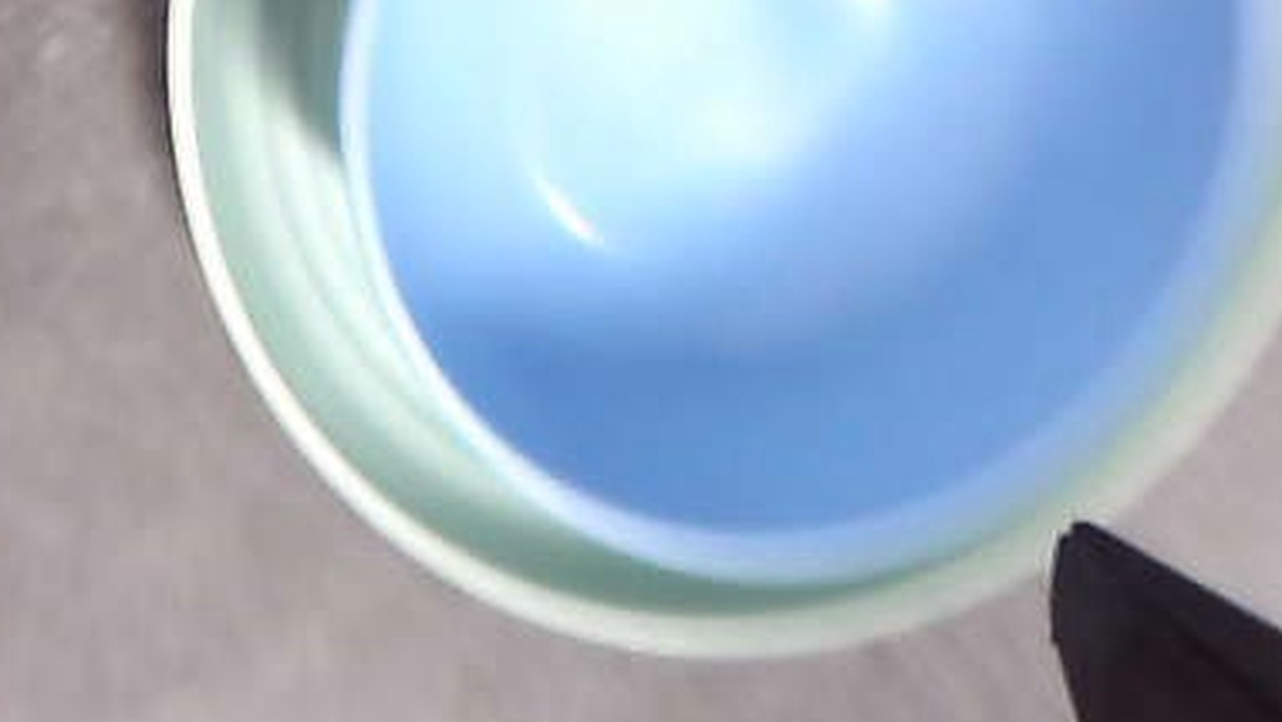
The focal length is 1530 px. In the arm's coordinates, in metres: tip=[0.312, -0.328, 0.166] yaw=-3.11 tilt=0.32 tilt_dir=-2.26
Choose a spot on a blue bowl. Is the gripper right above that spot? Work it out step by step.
Blue bowl: at (821, 18)
Going straight down, the gripper lands at: (388, 340)
Gap right in the picture ≈ 0.080 m
Gap up in the picture ≈ 0.043 m
Picture right, in the arm's axes = (cos(yaw), sin(yaw)) = (cos(-3.11), sin(-3.11)) = (-1.000, -0.032)
Picture up, in the arm's axes = (-sin(yaw), cos(yaw)) = (0.032, -1.000)
Move = gap right × picture right + gap up × picture up = 0.080 × (-1.000, -0.032) + 0.043 × (0.032, -1.000) = (-0.079, -0.046) m
New position = tip + move = (0.312, -0.328) + (-0.079, -0.046) = (0.233, -0.374) m
Distance to move = √((-0.079)² + (-0.046)²) = 0.091 m
Lined up (within 0.02 m)? 0.091 ≥ 0.02, so no
